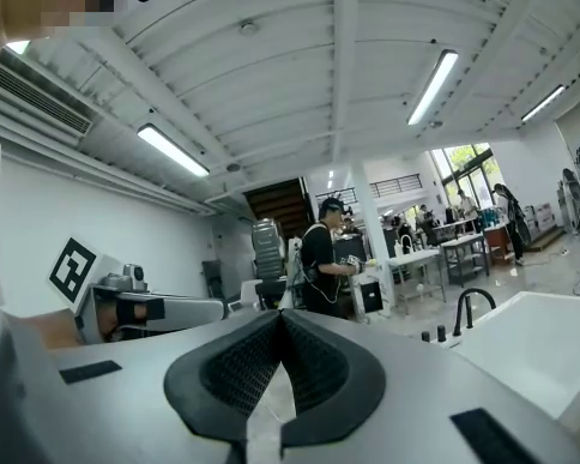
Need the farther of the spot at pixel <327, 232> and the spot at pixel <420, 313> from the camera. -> spot at pixel <420, 313>
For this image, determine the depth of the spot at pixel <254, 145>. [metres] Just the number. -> 2.57
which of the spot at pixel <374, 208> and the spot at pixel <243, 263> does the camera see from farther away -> spot at pixel <243, 263>
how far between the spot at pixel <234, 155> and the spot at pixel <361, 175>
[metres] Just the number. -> 2.21
